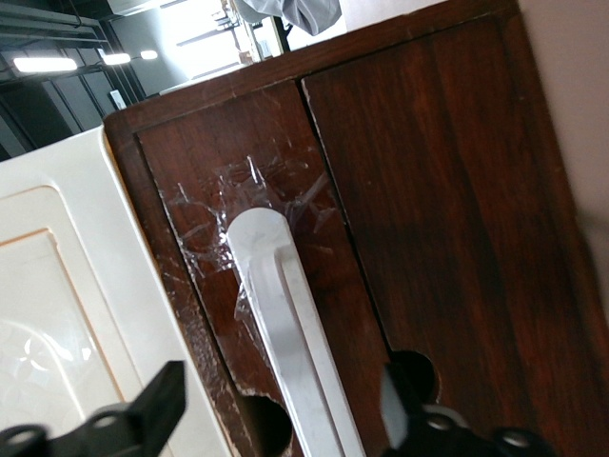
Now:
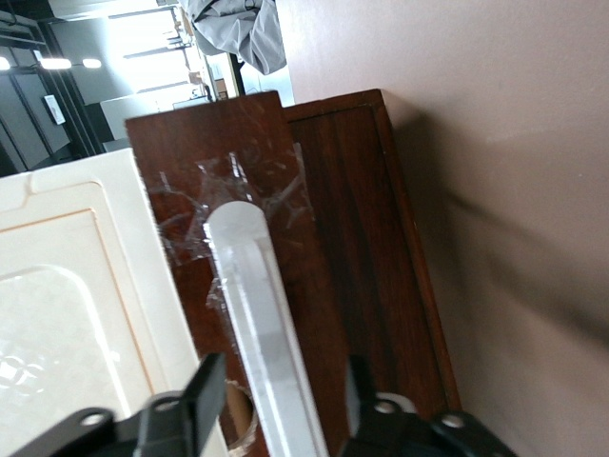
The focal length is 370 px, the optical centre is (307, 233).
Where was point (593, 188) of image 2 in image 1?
out of view
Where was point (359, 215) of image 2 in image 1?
[478, 210]
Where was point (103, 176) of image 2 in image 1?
[59, 176]
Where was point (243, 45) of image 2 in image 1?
[286, 4]
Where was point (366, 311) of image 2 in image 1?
[492, 364]
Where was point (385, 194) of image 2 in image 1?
[524, 171]
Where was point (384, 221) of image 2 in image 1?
[522, 217]
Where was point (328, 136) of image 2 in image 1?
[422, 78]
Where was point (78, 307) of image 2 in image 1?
[47, 376]
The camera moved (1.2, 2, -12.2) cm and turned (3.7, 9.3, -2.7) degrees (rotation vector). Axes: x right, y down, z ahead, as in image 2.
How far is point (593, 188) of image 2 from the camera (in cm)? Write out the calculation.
In image 1: out of view, so can't triangulate
Depth by eye: about 16.8 cm
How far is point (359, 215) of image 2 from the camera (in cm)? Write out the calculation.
In image 1: (478, 210)
Lens distortion: small
Corrected for the turn = (478, 210) rotated by (-3.7, -9.3, 2.7) degrees = (410, 241)
Parallax in x = 410 - 359 = 51 px
Pixels from centre = 410 - 307 = 103 px
Depth = (focal length * move right - pixels from centre * move ahead) / parallax = (370 * 1.2 - 103 * (-12.2)) / 51 = (444 - (-1256.6)) / 51 = 1700.6 / 51 = 33.3 cm
